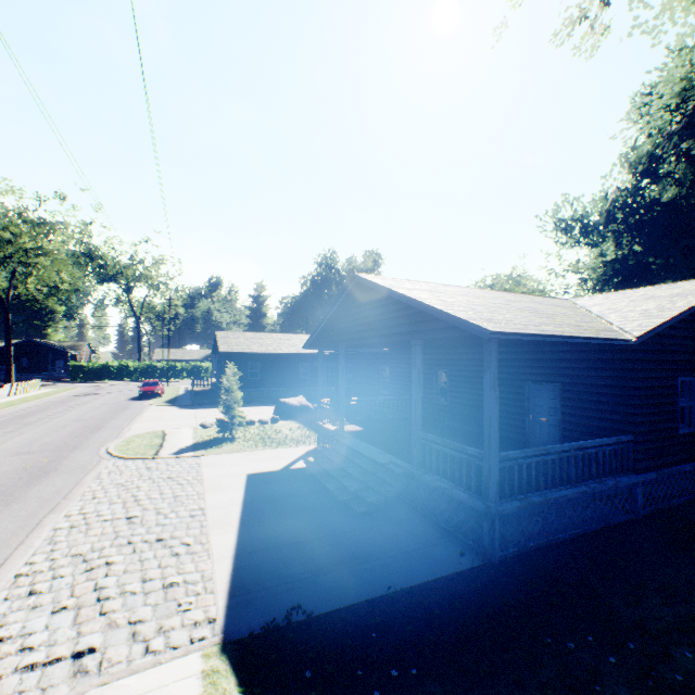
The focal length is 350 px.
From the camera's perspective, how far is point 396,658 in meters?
4.59

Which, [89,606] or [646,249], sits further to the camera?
[646,249]

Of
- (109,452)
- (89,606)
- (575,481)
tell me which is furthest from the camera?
(109,452)

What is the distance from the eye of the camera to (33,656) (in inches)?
178

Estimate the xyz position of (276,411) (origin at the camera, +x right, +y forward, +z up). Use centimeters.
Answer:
(-471, 2302, -421)

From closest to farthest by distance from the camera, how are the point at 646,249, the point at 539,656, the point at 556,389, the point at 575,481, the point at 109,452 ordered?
the point at 539,656, the point at 575,481, the point at 556,389, the point at 109,452, the point at 646,249

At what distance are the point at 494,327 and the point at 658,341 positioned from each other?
645 cm

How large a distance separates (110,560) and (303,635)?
4217mm

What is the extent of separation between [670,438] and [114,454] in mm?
18615

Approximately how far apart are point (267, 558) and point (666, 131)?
1100 inches

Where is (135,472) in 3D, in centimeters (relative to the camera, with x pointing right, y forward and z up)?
(-714, 1168, -422)

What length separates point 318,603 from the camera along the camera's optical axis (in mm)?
5641

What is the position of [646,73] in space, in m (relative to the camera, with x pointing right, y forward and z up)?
(24.05, 27.94, 22.04)

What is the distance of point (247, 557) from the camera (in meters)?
6.91

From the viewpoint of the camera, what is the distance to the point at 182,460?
13.1 m

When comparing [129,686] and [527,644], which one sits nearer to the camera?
[129,686]

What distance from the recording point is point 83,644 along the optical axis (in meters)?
4.71

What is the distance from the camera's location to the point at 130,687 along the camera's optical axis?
4.06 m

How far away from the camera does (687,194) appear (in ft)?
66.6

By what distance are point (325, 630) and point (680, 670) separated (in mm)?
4659

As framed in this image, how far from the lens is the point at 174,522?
325 inches

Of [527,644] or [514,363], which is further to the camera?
[514,363]

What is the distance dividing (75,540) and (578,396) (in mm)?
13155
